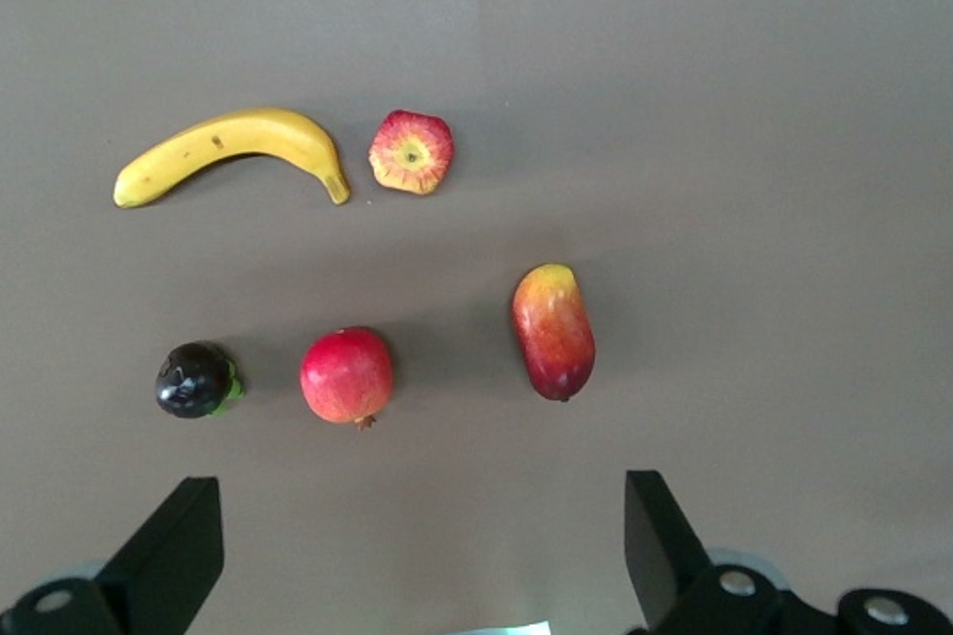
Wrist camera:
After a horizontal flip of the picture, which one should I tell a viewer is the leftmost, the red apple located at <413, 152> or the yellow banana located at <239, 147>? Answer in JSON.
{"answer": "the red apple"}
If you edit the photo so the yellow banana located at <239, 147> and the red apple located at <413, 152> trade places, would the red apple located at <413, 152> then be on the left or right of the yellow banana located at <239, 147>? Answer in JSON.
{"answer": "left"}
